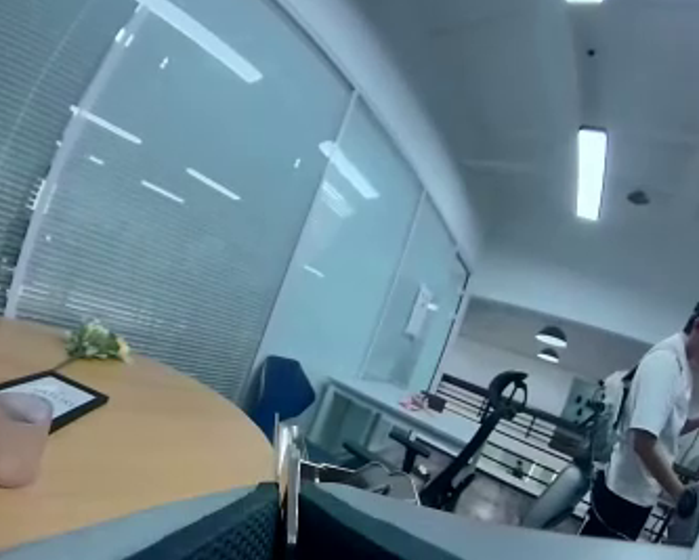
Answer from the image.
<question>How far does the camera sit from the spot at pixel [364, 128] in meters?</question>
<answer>1.86 meters.</answer>
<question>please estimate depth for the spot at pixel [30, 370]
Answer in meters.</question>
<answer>0.43 meters.</answer>
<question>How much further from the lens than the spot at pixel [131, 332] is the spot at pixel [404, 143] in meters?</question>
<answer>1.26 meters.</answer>
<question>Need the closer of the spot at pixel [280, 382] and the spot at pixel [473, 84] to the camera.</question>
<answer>The spot at pixel [280, 382].</answer>
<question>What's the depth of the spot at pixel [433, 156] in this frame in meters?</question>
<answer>2.61 meters.</answer>
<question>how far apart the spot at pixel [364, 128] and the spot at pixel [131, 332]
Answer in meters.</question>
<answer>1.66 meters.</answer>
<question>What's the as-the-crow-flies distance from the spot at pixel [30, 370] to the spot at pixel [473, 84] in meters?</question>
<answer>3.31 meters.</answer>
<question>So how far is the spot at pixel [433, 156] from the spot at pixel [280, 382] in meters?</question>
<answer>2.15 meters.</answer>
